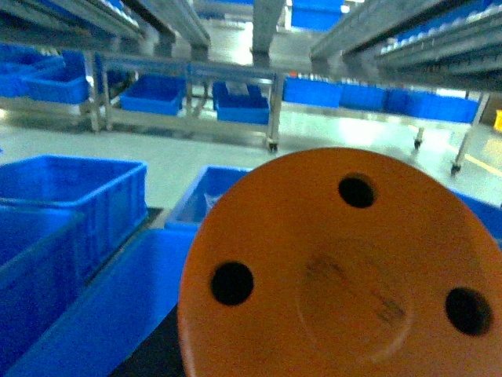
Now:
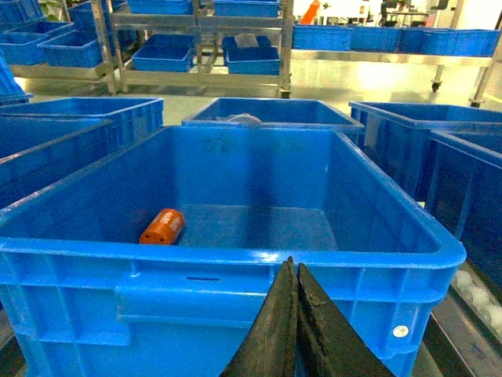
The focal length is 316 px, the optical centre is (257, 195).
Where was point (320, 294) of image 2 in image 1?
on the gripper
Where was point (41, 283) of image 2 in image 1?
out of view
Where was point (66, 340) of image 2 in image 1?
out of view
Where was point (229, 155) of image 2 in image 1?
hidden
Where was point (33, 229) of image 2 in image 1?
out of view
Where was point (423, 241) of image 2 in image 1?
out of view
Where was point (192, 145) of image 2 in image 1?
[176, 253]
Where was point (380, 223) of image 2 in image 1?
out of view
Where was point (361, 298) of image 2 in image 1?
out of view
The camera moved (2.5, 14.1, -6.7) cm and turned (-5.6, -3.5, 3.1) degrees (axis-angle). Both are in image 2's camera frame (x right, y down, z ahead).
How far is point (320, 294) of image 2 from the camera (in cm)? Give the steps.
In image 1: it moves with the camera, so can't triangulate
Depth ~ 8.3 cm
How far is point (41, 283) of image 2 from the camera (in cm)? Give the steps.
In image 1: out of view, so can't triangulate
Depth ~ 19.8 cm
